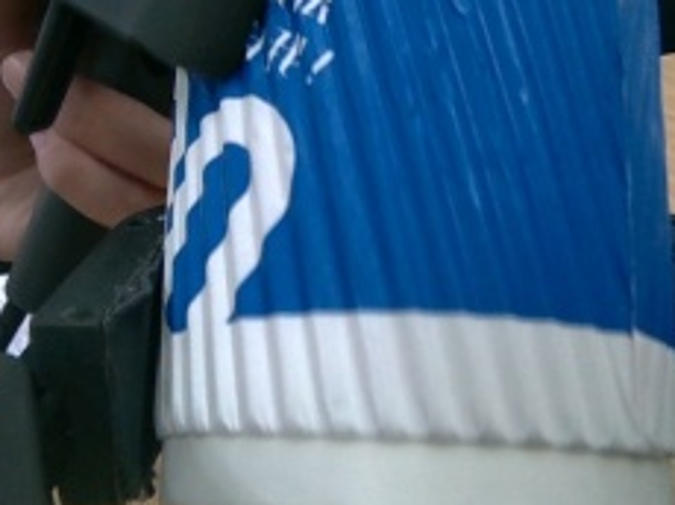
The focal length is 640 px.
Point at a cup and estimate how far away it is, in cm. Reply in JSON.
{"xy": [415, 151], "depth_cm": 5.9}
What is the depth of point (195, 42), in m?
0.072
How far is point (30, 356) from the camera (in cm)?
6.5
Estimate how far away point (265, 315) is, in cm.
5.9
